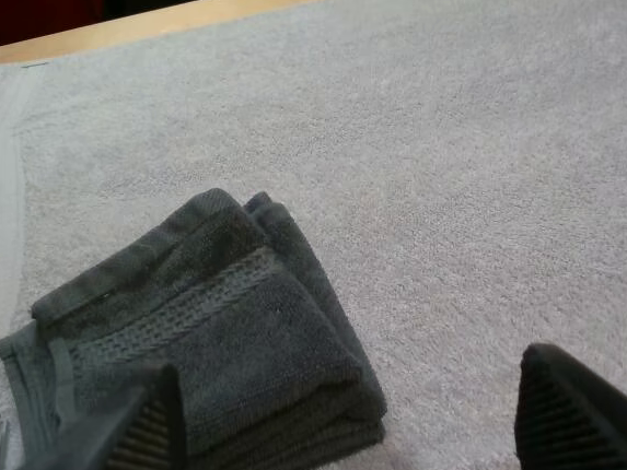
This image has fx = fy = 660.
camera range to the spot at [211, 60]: 0.598 meters
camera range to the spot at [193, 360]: 0.319 meters
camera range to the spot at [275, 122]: 0.522 meters
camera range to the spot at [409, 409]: 0.339 meters
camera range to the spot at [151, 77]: 0.593 meters
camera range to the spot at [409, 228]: 0.424 meters
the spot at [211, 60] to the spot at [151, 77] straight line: 0.055 meters
